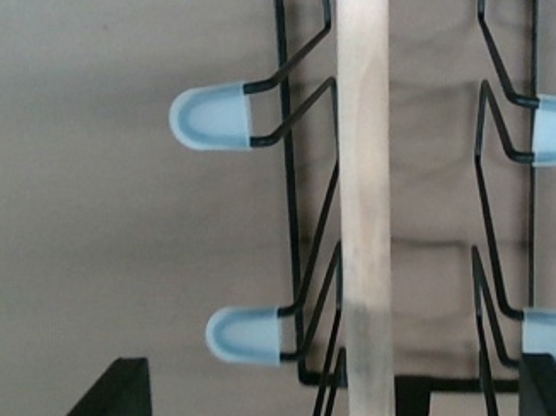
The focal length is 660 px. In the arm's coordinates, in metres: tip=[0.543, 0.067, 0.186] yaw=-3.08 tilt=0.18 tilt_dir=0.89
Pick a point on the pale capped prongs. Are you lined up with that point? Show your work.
Pale capped prongs: pixel (217, 116)
Going straight down, the gripper lands at: (346, 342)
Offset right in the image ≈ -0.041 m
Offset up in the image ≈ 0.056 m
Image right, in the arm's axes = (cos(yaw), sin(yaw)) = (cos(-3.08), sin(-3.08)) = (-0.998, -0.062)
Image up, in the arm's axes = (-sin(yaw), cos(yaw)) = (0.062, -0.998)
Move = offset right × image right + offset up × image up = -0.041 × (-0.998, -0.062) + 0.056 × (0.062, -0.998) = (0.044, -0.053) m
Goal = tip + move = (0.543, 0.067) + (0.044, -0.053) = (0.587, 0.014) m
Length of the move = √(0.044² + (-0.053)²) = 0.069 m
Lined up (within 0.02 m)? 0.069 ≥ 0.02, so no
